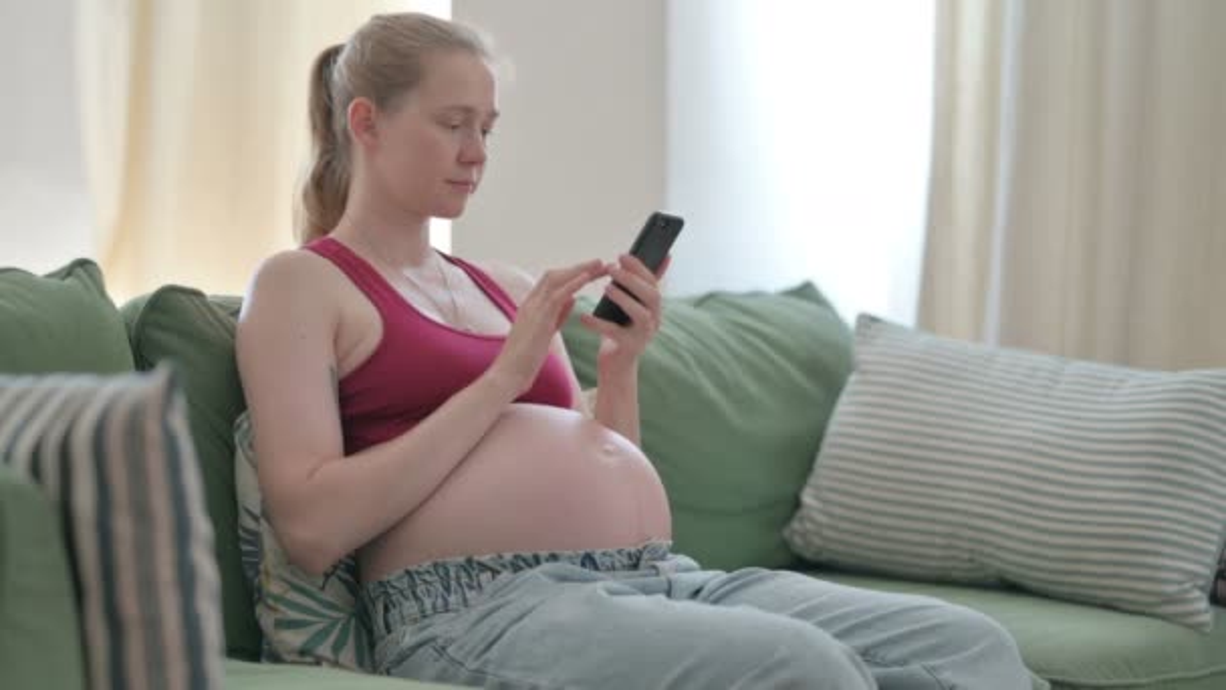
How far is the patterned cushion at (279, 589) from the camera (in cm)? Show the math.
Edge pixels: (245, 412), (300, 662)
True size ≈ 26.7 cm
Size in pixels = √((300 − 245)² + (662 − 412)²) = 256 px
Focal length ≈ 2740 px
Depth = focal length × true size / size in pixels = 2740 × 26.7 / 256 = 285.8 cm
